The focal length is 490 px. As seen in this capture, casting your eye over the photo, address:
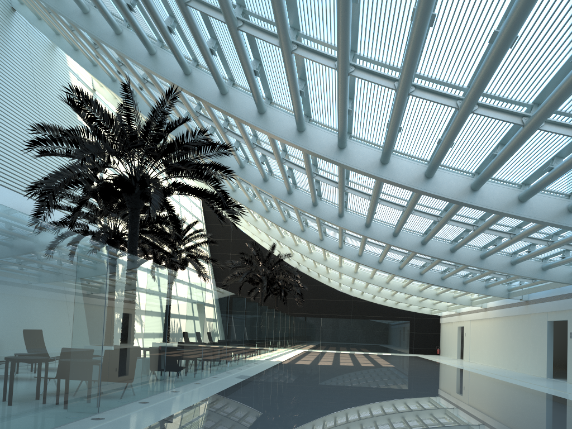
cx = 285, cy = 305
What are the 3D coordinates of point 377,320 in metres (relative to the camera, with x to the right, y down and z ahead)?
(7.39, 1.27, 39.16)

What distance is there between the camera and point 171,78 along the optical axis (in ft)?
35.4

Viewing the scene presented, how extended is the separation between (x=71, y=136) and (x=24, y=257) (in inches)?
186

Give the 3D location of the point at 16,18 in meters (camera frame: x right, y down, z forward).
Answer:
(-10.13, -10.78, 18.30)

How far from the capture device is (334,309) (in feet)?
134

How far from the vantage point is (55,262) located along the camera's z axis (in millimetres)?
6308

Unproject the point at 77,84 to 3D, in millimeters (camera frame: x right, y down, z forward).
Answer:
(-9608, -10208, 22488)

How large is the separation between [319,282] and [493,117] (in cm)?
3409

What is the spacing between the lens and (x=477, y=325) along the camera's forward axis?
29.3 metres

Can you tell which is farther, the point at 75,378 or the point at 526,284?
the point at 526,284

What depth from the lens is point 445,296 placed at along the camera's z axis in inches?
1088

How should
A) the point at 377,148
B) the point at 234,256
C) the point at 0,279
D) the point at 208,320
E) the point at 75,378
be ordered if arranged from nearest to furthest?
the point at 0,279
the point at 75,378
the point at 377,148
the point at 208,320
the point at 234,256

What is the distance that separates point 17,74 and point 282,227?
38.7 ft

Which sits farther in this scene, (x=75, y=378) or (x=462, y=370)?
(x=462, y=370)

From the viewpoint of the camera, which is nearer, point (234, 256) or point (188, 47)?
point (188, 47)

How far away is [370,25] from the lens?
6.58 m

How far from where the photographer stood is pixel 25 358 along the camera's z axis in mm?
5770

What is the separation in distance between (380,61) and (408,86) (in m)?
0.69

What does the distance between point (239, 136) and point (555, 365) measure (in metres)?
23.7

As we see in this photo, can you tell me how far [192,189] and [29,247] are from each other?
5.89 meters

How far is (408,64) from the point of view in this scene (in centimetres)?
643

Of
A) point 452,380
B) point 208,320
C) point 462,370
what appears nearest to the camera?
point 208,320

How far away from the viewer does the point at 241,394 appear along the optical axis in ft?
35.7
